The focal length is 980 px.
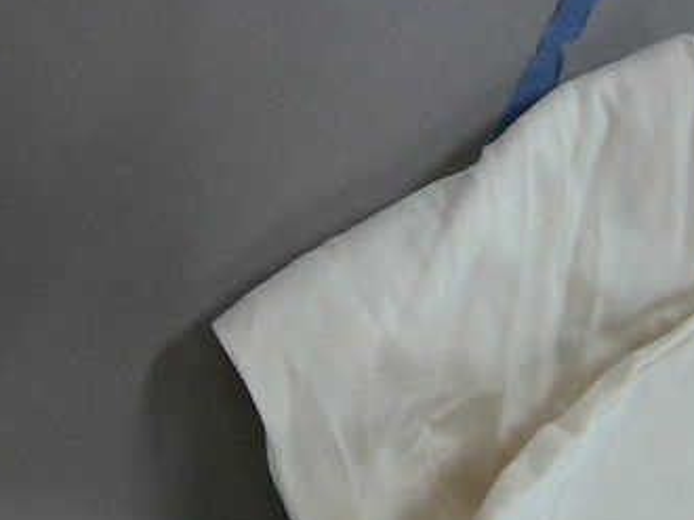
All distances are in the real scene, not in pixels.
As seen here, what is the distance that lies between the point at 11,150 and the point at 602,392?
149 mm

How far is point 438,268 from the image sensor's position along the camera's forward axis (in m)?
0.220

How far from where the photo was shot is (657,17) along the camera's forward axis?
264 millimetres

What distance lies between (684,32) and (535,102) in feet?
0.181

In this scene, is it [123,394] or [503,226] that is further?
[503,226]

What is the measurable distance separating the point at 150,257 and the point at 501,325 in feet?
0.273

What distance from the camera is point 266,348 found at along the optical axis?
0.202 m

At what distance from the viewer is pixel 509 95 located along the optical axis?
242mm

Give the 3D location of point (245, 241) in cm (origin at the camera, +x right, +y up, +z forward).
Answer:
(-2.2, 0.4, 21.2)

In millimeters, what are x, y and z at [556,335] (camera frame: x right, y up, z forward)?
(50, -18, 239)

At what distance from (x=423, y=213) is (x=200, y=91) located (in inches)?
2.22

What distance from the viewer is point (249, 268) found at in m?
0.212

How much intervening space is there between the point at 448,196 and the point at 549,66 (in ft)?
0.168

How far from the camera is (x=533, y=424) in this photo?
23.7 cm

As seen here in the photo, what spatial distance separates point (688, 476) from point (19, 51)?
7.80 inches

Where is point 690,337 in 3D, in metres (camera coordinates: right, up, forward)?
(0.089, -0.020, 0.258)

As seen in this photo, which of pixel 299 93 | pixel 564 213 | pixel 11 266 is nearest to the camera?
pixel 11 266

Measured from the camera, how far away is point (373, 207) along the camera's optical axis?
226mm

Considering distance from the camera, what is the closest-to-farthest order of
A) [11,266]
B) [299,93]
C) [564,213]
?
1. [11,266]
2. [299,93]
3. [564,213]

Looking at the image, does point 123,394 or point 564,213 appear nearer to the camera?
point 123,394

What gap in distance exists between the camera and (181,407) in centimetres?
20.5

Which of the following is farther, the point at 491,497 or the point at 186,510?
the point at 491,497

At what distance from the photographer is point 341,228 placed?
22.2 centimetres
